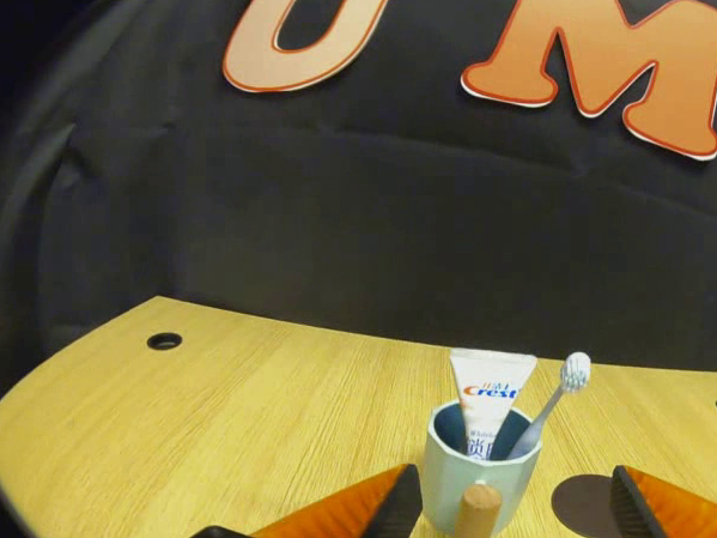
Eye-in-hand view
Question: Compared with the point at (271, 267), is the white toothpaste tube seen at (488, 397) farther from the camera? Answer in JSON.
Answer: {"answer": false}

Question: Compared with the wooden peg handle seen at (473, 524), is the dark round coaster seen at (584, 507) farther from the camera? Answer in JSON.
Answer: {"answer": true}

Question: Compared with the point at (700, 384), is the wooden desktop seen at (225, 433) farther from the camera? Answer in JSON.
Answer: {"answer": false}

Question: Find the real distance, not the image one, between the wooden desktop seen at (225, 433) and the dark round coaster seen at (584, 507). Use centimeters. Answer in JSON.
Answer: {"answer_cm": 36.9}

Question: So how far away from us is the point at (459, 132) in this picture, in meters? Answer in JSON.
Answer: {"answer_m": 0.469}

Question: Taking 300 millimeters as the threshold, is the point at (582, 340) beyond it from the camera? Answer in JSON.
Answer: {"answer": true}

